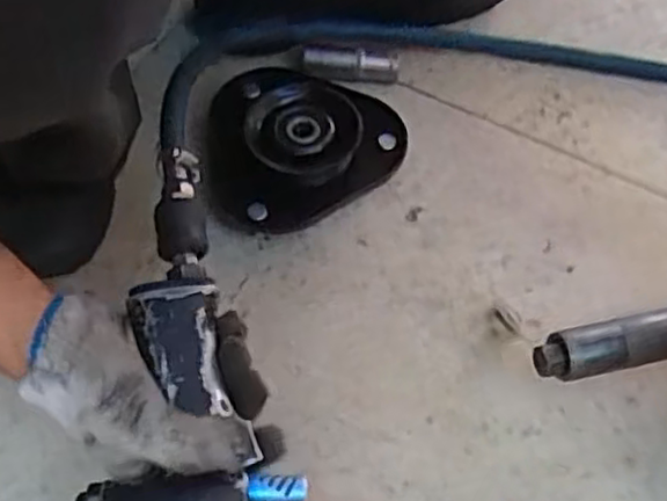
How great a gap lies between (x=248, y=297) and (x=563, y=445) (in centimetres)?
23.1

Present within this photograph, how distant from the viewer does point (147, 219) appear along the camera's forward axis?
1.940 ft

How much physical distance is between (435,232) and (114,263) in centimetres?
23.6

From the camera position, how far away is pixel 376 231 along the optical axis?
595 millimetres

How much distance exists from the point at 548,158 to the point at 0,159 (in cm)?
40.3

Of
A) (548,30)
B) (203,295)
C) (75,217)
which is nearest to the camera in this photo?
(203,295)

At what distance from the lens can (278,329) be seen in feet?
1.798

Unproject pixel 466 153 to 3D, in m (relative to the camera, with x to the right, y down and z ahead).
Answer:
(0.103, -0.075, 0.634)

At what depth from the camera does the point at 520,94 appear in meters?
0.670

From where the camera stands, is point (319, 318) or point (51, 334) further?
point (319, 318)

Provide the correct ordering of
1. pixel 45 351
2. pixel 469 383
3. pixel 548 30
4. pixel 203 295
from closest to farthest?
pixel 45 351 → pixel 203 295 → pixel 469 383 → pixel 548 30

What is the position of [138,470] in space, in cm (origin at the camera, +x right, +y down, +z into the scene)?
(-10.8, 12.2, 43.4)

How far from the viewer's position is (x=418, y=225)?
0.600m

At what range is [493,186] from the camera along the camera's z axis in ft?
2.022

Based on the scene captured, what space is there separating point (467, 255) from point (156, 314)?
0.792 ft

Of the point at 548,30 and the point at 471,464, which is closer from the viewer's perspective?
the point at 471,464

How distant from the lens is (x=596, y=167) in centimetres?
62.9

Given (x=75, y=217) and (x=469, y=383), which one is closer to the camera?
(x=469, y=383)

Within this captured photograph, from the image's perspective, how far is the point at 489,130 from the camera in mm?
647

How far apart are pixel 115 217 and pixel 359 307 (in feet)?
0.633

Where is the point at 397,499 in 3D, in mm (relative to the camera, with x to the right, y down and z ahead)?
(40, 153, 487)

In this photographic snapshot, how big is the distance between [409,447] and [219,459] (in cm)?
14.2

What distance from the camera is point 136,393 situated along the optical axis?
16.19 inches
